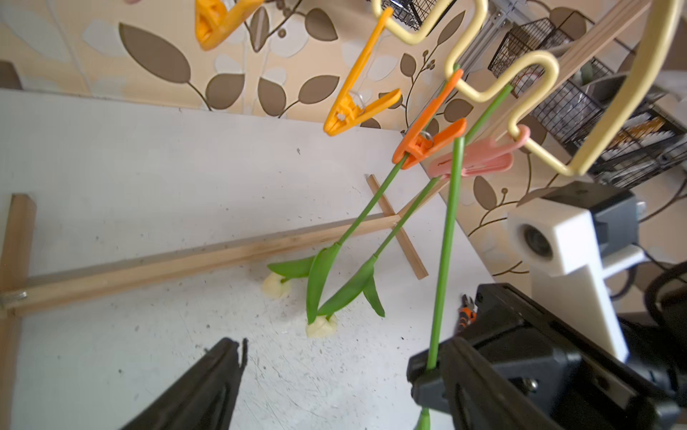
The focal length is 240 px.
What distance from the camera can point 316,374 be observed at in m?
0.36

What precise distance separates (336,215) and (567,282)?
42.0 centimetres

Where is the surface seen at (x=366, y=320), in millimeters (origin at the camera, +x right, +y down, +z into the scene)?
(42, 179, 434)

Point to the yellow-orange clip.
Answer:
[356,108]

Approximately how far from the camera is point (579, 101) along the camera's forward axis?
1.415 ft

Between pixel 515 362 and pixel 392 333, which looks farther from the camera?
pixel 392 333

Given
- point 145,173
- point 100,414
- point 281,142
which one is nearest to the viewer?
point 100,414

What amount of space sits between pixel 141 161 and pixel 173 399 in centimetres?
47.4

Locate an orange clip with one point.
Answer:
(427, 143)

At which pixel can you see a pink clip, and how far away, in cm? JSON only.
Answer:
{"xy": [479, 162], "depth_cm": 17.5}

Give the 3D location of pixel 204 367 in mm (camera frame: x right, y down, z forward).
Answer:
(-44, 45, 76)

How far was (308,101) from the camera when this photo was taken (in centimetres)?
64.2

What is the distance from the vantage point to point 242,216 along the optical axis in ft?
1.43

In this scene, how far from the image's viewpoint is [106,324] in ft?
0.94

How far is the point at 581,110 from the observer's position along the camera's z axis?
43.0 centimetres

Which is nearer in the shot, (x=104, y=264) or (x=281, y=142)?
(x=104, y=264)

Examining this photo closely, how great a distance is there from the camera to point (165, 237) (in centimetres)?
36.3

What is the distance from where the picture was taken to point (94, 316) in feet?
0.94

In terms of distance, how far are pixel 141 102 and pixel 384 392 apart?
679 millimetres

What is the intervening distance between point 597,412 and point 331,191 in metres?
0.49
